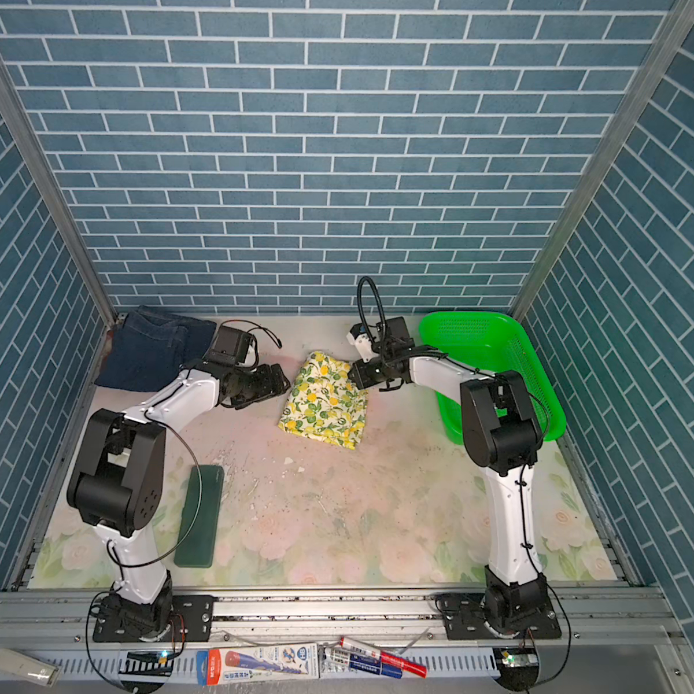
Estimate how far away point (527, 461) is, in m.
0.61
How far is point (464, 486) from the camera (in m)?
0.91
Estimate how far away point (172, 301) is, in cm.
124.4
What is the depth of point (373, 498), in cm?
90.0
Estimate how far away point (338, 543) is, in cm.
84.2
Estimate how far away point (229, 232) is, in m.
1.07
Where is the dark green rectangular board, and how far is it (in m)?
(196, 545), 0.811 m
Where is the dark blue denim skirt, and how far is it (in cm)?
(146, 346), 108.7 cm
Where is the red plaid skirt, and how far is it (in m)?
(111, 334), 1.123 m
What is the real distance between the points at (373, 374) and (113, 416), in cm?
59.7
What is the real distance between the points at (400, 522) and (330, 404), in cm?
30.3
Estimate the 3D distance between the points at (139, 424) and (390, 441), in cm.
62.5
